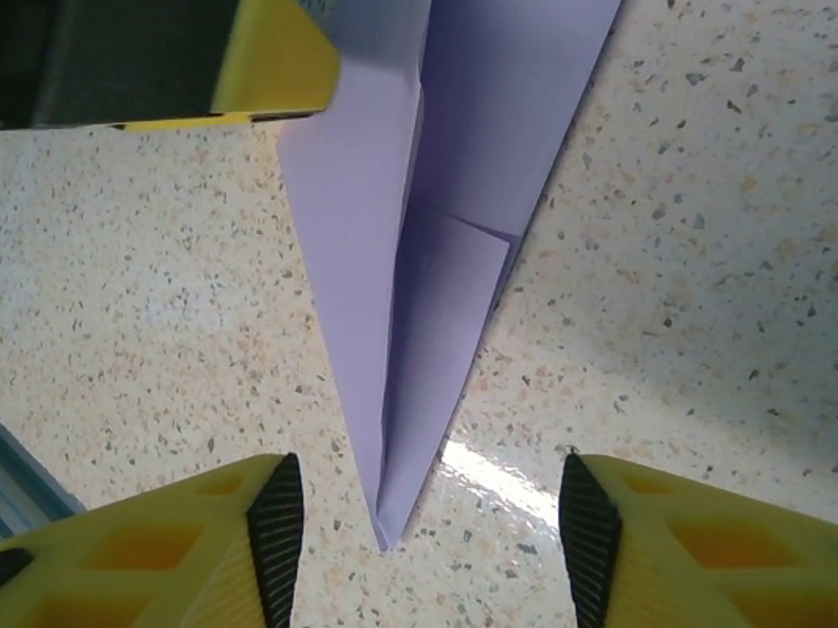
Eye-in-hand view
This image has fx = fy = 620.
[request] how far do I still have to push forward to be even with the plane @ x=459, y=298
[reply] Around 3.5 inches forward.
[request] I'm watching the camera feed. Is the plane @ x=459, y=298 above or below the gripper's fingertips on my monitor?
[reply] The plane @ x=459, y=298 appears above the gripper's fingertips in the picture.
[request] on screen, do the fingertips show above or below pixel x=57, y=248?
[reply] The fingertips appear below pixel x=57, y=248 in the picture.
